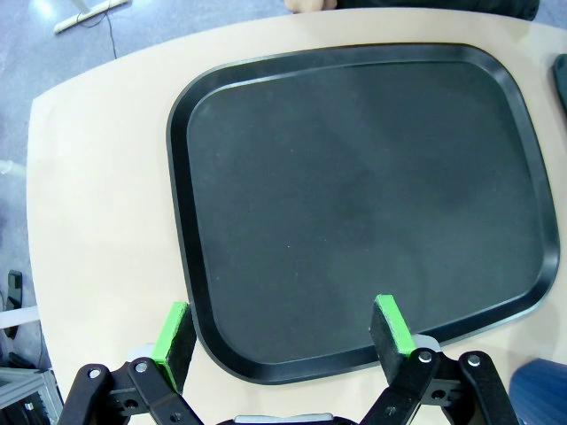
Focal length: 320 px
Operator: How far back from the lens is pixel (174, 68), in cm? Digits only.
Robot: 27.4
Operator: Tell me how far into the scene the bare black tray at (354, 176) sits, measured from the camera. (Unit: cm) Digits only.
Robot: 25.3
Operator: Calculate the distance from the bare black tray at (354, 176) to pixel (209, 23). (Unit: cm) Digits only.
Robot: 133.7
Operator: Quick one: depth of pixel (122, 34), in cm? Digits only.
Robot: 124.4
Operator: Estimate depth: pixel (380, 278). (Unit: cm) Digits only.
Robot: 24.4
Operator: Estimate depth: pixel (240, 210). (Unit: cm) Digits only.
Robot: 25.3
